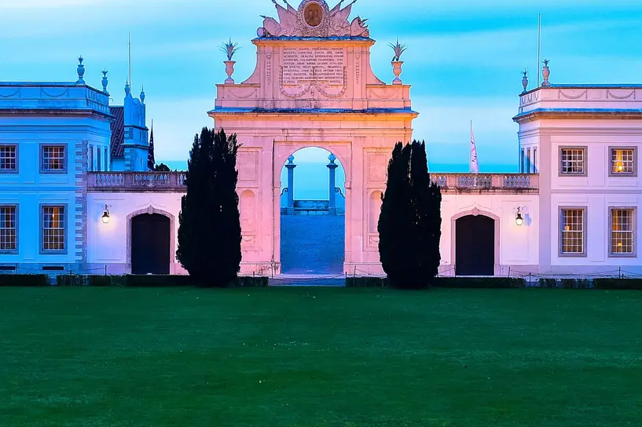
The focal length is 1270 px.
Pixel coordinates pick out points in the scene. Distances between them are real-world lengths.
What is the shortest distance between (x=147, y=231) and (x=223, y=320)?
25.8 metres

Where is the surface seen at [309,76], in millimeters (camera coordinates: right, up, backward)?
(-490, 5673, -52580)

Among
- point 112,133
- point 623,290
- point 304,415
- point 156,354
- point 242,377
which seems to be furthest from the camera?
point 112,133

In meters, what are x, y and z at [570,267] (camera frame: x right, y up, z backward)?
(10.31, -2.22, -53.03)

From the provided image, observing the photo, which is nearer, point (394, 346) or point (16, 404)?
point (16, 404)

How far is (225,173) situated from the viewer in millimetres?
46118

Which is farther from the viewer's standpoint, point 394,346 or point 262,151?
point 262,151

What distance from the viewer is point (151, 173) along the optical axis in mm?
53310

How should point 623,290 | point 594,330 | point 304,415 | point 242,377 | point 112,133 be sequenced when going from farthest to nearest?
1. point 112,133
2. point 623,290
3. point 594,330
4. point 242,377
5. point 304,415

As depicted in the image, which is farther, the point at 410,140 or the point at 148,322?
the point at 410,140

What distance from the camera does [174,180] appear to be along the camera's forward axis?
5308cm

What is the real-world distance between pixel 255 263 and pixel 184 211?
25.0 feet

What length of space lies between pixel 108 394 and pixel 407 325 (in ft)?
41.7

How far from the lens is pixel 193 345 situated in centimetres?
2224

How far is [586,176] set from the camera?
5315 cm

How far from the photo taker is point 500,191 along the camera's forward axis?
53239mm

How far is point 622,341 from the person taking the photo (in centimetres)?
2385

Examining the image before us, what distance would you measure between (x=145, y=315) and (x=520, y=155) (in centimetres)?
2979

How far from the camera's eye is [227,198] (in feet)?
150

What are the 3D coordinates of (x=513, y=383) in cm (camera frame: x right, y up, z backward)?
(258, -228, -1720)

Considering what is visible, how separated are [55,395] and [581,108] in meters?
40.4

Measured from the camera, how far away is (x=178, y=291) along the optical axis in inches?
1665

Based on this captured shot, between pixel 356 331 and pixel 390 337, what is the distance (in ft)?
4.61
